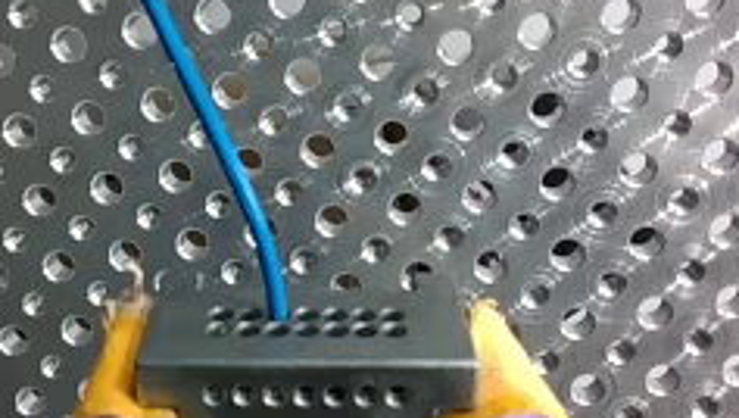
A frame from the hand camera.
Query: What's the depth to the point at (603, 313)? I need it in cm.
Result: 26.2 centimetres
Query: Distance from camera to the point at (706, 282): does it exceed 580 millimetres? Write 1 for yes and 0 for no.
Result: 0
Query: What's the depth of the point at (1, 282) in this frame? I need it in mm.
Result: 267 millimetres
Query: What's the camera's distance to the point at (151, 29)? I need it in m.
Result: 0.244 metres
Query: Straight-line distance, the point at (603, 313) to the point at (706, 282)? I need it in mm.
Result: 27 millimetres
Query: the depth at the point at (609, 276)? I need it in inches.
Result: 10.3 inches
